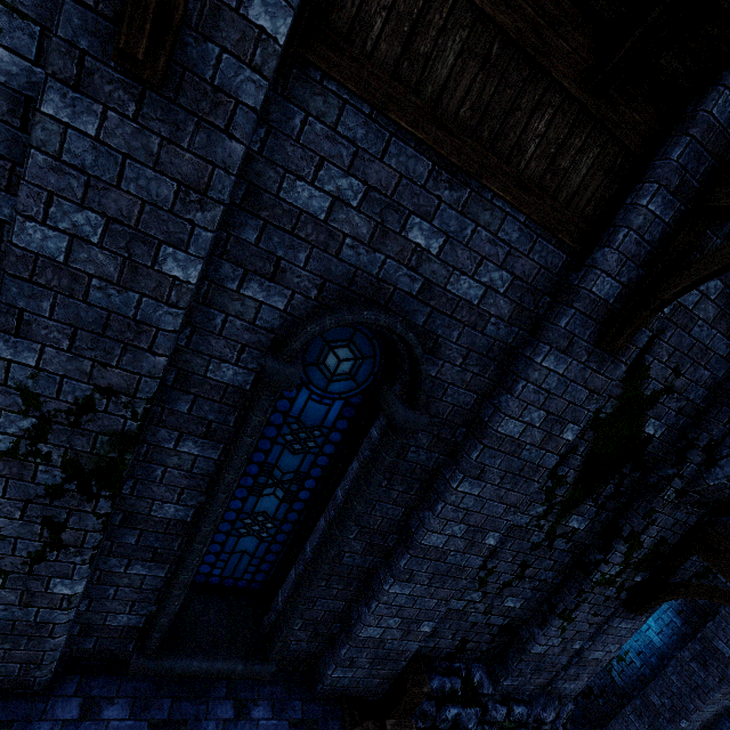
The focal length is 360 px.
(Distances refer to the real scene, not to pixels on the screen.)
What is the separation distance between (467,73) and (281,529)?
185 inches

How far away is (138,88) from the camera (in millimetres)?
1986

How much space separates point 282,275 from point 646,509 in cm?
530

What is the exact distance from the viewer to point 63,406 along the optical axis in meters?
2.54

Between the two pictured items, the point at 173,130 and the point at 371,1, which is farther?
the point at 371,1

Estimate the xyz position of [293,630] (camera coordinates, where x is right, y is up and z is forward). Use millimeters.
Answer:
(-864, -3213, 4422)

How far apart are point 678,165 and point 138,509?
537cm

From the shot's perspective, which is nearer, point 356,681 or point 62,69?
point 62,69

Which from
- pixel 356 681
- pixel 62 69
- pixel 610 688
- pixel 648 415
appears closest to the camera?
pixel 62 69

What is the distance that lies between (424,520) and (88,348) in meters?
3.38

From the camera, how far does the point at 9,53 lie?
2027 millimetres

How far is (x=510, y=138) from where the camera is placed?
2.78 metres

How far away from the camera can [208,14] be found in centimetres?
193

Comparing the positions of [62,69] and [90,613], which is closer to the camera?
[62,69]

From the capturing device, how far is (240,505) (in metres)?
4.09

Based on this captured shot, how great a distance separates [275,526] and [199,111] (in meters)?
4.03

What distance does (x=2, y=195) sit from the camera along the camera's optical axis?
2.26 metres

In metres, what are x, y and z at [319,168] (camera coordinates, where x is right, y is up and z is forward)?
(-0.32, 1.39, 2.58)

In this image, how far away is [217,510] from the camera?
3.18 meters

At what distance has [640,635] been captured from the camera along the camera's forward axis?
9.51 meters

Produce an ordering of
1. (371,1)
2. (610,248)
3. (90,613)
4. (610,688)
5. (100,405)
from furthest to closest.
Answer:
1. (610,688)
2. (90,613)
3. (610,248)
4. (100,405)
5. (371,1)

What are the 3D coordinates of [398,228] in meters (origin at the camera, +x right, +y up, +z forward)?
(0.26, 1.07, 2.86)

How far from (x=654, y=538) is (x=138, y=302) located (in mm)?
6521
